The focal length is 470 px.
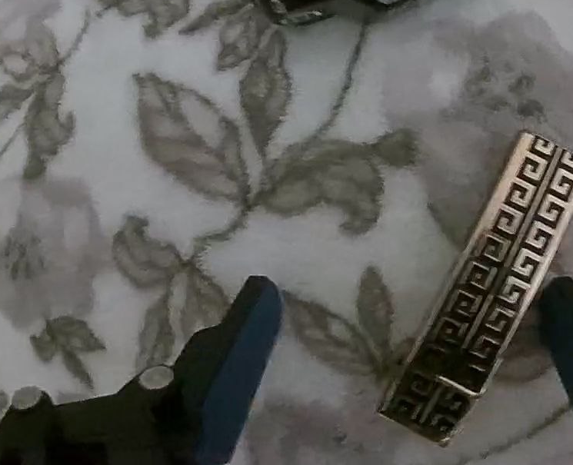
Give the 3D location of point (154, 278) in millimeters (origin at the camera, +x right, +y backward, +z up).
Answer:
(-41, -141, -15)

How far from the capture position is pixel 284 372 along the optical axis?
5.04 inches

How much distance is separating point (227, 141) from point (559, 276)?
102mm

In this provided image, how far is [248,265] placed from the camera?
13.4cm

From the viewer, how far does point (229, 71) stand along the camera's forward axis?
0.464 feet

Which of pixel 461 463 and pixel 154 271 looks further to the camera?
pixel 154 271

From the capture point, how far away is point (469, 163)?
4.69 inches

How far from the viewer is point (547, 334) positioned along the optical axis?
0.10 meters

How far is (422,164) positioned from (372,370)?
0.06 m

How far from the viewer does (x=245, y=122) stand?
0.453ft

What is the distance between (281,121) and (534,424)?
112 mm

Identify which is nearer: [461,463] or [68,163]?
[461,463]

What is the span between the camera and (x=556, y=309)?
96 mm

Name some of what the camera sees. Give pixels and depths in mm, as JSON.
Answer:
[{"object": "gold-and-black patterned bar", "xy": [489, 300], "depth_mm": 107}, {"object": "floral bedspread", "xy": [100, 97], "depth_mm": 155}]

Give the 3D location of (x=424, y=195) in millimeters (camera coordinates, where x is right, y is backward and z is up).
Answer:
(37, -122, 10)

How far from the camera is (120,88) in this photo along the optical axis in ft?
0.50

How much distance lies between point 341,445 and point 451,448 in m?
0.03
